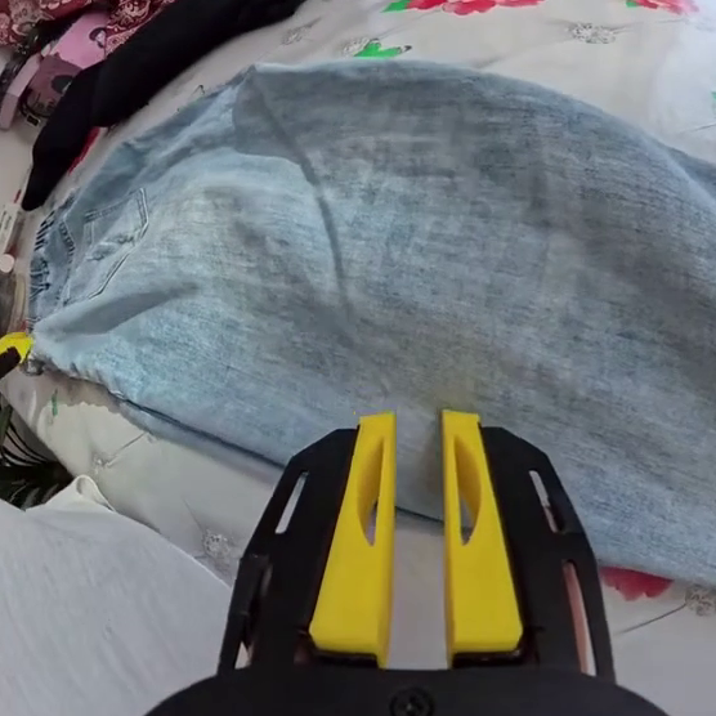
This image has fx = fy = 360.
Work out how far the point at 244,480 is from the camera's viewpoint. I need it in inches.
10.3
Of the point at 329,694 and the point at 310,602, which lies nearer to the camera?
point at 329,694
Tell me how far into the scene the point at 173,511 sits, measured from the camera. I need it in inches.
11.5
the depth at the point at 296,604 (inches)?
2.3
